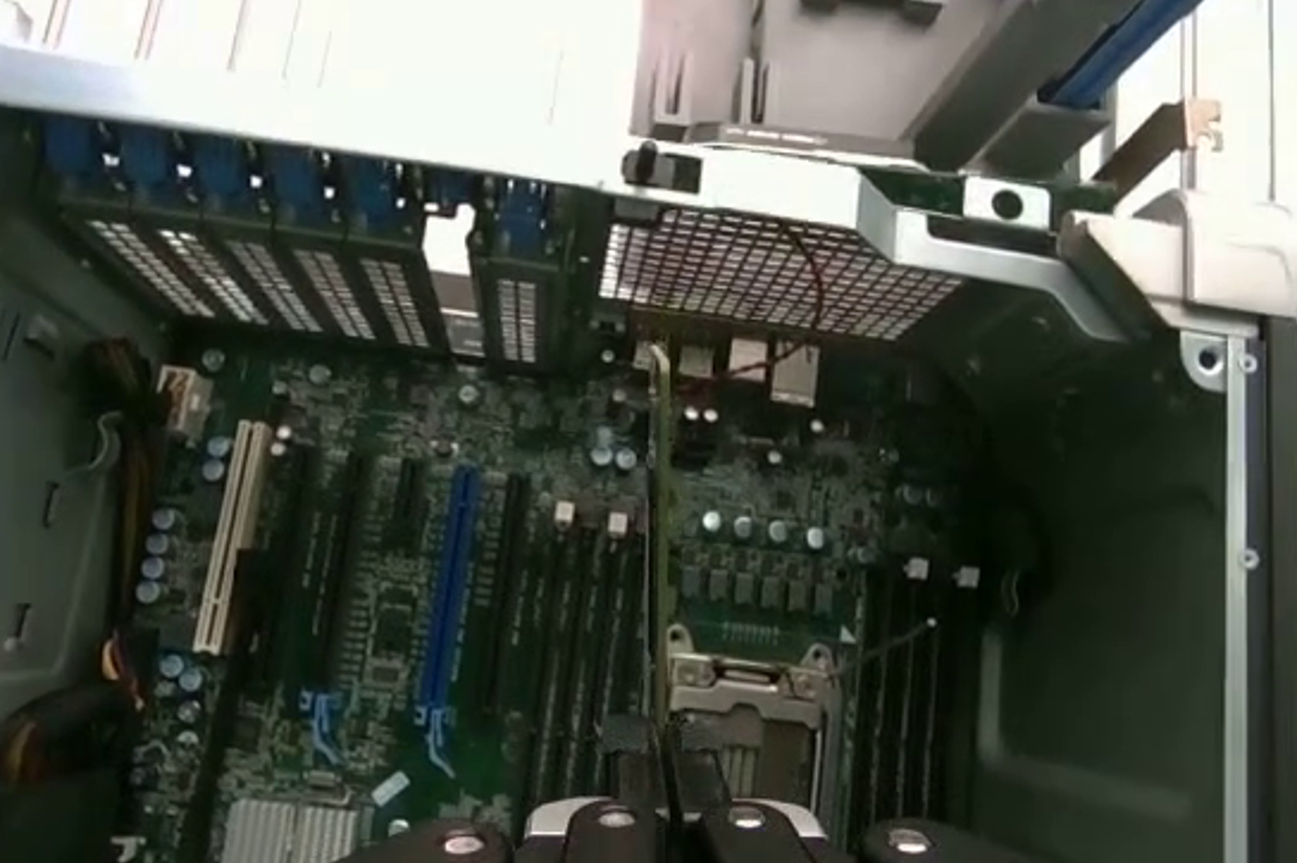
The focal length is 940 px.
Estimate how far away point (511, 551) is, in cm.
36.1
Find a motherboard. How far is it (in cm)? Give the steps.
Location: (413, 568)
Edges: (140, 642), (940, 657)
Apparent size = √((940 - 140)² + (657 - 642)²) = 800 px
Actual size ≈ 30.1 cm
Distance = focal length × actual size / apparent size = 940 × 30.1 / 800 = 35.4 cm
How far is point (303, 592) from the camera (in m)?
0.35
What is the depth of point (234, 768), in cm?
34.1
